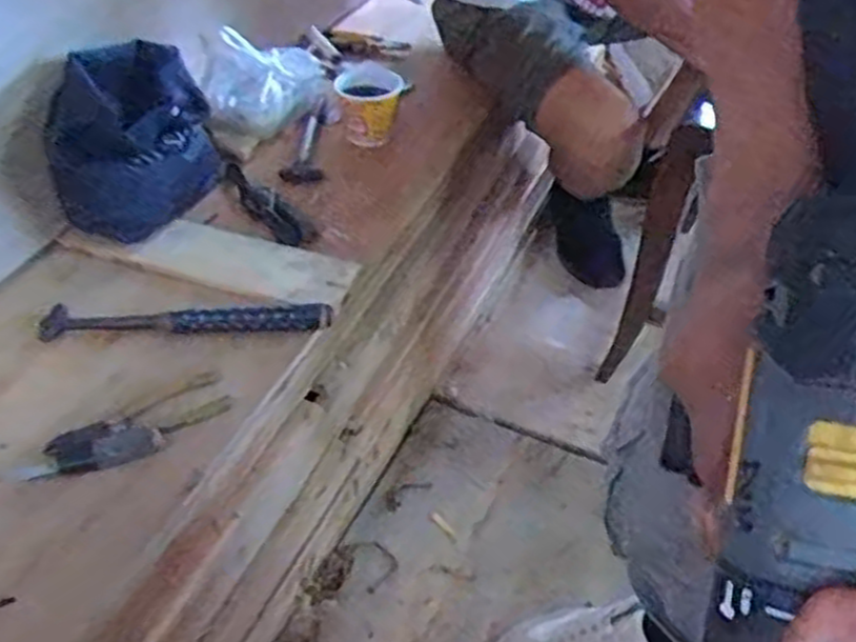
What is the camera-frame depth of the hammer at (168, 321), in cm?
86.9
